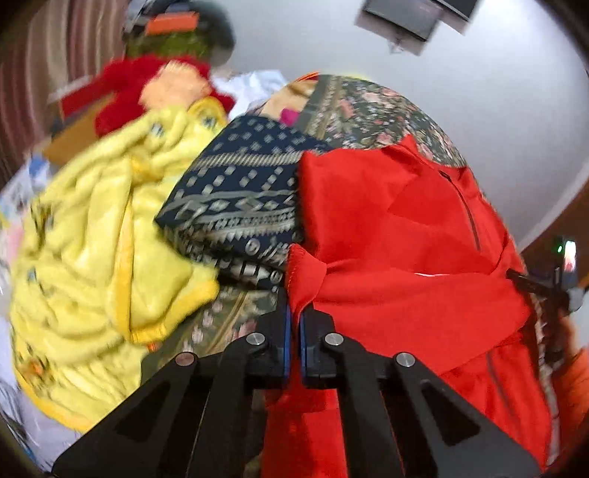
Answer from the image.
**how far is the red garment located at <399, 227> from the navy patterned cloth located at <238, 197> in real life**
7.6 inches

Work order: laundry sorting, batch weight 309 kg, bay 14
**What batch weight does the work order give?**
309 kg

**what depth is the red garment located at <399, 227> at**
10.4 inches

**How far is the navy patterned cloth located at <238, 197> from where the picture was taken?**
8.2 inches

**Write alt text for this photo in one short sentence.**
A black gripper reaches into a heap of colourful clothes and blankets.

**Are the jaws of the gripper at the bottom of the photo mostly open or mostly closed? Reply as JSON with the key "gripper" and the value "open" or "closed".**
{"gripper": "closed"}

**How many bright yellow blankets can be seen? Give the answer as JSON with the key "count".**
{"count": 1}

